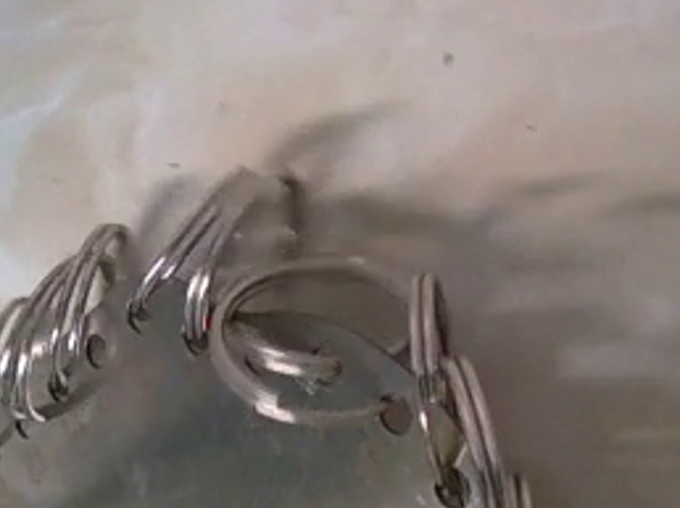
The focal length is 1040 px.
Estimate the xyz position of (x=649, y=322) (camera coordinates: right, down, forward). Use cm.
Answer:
(3.1, 0.7, 10.2)

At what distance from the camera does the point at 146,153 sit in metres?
0.151

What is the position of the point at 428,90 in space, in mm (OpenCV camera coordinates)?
(10, -19, 121)

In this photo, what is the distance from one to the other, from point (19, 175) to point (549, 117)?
0.305ft

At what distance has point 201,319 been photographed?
14.0 cm

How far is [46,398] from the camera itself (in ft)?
0.529

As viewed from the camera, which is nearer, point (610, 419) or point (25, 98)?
point (610, 419)

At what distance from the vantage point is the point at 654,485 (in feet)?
0.332

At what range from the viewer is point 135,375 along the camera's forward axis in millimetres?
150

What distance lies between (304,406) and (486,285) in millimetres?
30

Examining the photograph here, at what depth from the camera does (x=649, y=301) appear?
10.2 cm

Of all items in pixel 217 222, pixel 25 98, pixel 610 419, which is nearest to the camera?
pixel 610 419

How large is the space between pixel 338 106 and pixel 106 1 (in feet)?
0.157

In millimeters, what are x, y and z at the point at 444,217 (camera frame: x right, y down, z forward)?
(12, -4, 119)

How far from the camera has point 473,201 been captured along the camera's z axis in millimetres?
116

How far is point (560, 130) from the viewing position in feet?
0.359

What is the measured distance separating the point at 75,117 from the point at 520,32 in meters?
0.076

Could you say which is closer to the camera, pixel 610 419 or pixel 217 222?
pixel 610 419

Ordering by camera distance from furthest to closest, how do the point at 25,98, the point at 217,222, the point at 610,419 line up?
1. the point at 25,98
2. the point at 217,222
3. the point at 610,419

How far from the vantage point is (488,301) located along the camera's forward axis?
114 millimetres

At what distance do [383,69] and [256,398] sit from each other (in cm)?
4.4
